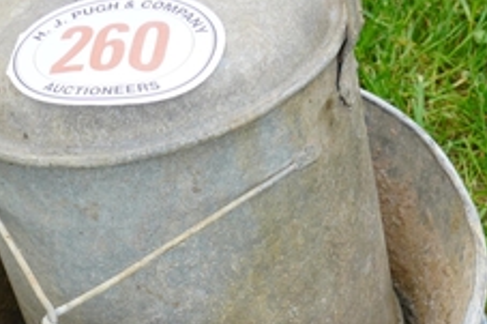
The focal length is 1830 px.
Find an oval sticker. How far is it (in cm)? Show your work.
Position in the image: (119, 50)
Opposite edges: (9, 65), (224, 35)
Size in pixels = sqrt((224 - 9)^2 + (65 - 35)^2) = 217 px
Actual size ≈ 10.1 cm
Distance from the camera = focal length * actual size / size in pixels = 1830 * 10.1 / 217 = 85.2 cm
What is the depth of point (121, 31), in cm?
85.7
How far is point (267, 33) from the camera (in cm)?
85.8
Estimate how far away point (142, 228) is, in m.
0.858
